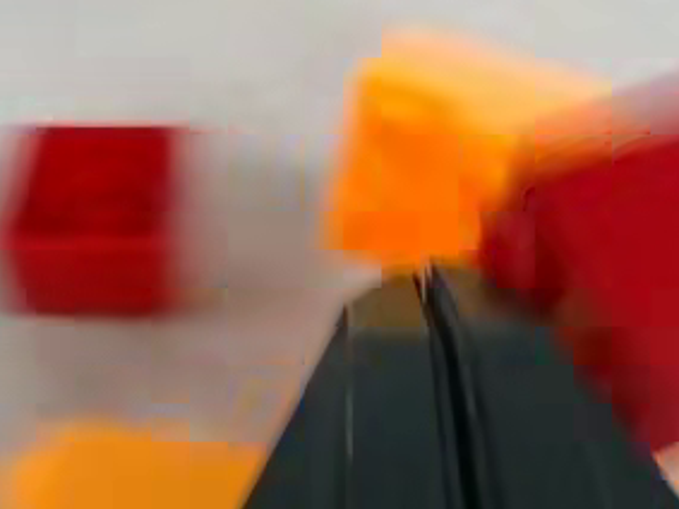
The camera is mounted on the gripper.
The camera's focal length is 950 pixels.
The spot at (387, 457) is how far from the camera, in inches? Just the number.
2.5
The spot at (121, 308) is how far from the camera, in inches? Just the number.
6.1
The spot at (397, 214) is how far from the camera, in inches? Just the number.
5.1
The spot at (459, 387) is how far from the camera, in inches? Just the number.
2.8
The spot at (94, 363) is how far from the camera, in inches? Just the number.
6.0
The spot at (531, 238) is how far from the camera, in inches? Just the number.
3.7
